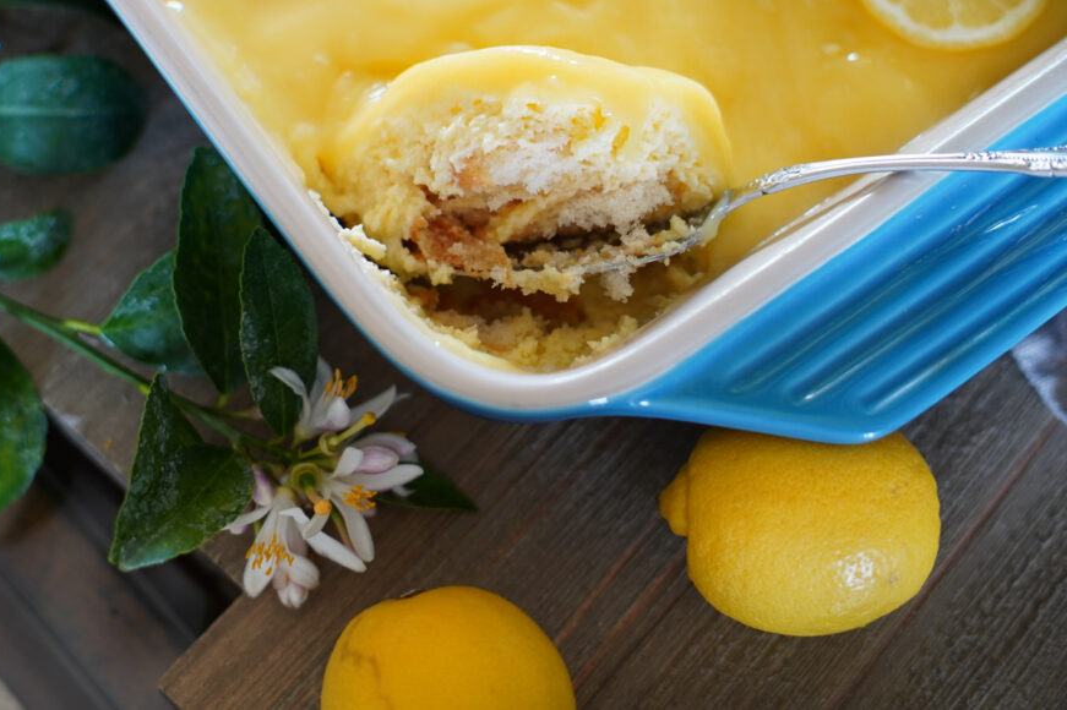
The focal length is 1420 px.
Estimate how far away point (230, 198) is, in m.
0.40
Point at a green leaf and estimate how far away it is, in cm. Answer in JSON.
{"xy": [212, 263], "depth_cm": 39.7}
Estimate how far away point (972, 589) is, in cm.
40.3
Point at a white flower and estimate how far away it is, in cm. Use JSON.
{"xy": [284, 545], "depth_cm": 39.2}
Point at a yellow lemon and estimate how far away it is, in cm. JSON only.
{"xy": [804, 530], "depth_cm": 36.3}
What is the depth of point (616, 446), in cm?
41.4
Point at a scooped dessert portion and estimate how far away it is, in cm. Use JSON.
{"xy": [526, 167], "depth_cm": 37.1}
